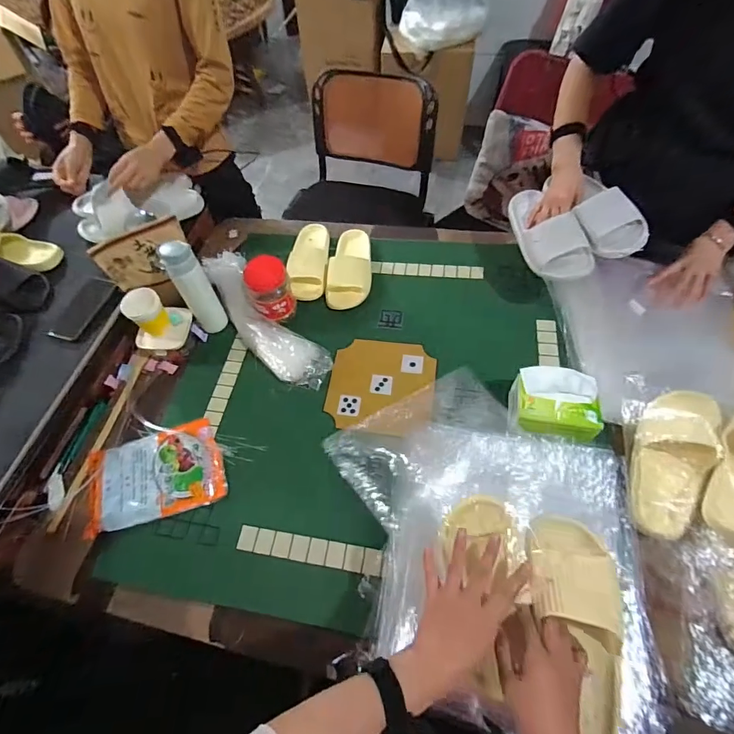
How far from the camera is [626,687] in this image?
1.766 ft

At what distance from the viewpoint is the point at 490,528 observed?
20.72 inches

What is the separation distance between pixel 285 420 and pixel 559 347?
1.830ft

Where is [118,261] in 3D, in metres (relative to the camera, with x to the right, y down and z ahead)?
(-0.493, -0.209, 0.782)

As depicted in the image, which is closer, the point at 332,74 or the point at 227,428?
the point at 227,428

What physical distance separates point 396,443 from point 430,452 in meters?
0.060

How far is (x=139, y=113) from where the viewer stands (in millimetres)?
898

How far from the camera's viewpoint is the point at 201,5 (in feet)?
2.596

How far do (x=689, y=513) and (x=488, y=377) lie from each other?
357mm

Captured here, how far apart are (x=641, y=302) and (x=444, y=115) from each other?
1441 mm

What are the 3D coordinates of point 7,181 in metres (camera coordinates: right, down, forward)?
(-0.879, -0.453, 0.952)

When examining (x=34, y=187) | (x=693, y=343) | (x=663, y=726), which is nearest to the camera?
(x=663, y=726)

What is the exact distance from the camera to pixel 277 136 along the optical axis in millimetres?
2287

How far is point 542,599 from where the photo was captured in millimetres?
469

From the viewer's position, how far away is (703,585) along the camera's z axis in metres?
0.591

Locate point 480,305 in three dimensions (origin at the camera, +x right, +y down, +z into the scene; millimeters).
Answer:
(244, -133, 894)

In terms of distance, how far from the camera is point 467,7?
157.4 centimetres

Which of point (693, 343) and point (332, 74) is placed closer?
point (693, 343)

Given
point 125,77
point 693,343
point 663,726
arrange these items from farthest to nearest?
1. point 125,77
2. point 693,343
3. point 663,726

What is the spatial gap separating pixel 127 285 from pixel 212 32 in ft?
1.797

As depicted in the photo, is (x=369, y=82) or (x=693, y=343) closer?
(x=693, y=343)

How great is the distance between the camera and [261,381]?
0.825 m

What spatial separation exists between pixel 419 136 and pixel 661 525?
125.7 centimetres
